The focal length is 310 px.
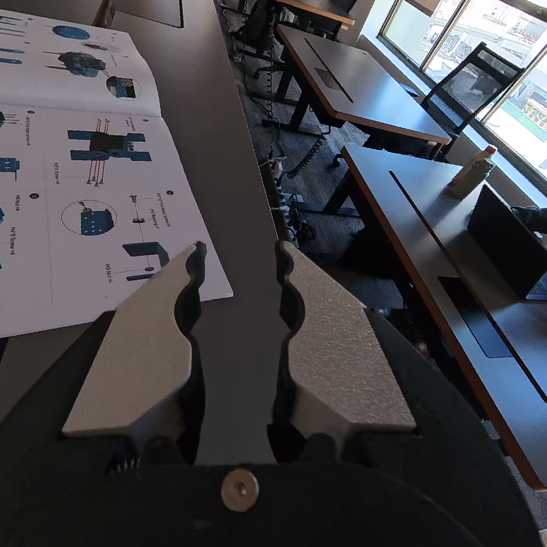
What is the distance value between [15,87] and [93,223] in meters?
0.156

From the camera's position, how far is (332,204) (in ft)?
6.819

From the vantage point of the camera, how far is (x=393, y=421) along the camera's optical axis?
2.64 inches

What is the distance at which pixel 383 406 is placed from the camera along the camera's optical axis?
0.070 metres

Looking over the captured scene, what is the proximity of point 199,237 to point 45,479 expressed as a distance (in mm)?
179

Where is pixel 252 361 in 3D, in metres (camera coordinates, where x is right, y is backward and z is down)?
(-0.013, -0.179, 0.050)

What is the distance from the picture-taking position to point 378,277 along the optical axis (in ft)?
6.352

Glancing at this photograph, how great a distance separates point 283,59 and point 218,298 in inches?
95.06

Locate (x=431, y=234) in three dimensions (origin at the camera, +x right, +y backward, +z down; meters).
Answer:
(0.531, -1.126, -0.136)

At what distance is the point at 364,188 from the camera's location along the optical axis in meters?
1.200

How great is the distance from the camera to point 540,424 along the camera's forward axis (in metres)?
0.771

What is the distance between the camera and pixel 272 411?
0.166m

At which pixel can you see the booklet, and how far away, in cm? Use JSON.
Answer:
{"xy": [12, 156], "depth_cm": 20.2}

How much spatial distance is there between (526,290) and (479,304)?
167 mm

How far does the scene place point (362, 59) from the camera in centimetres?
228.5
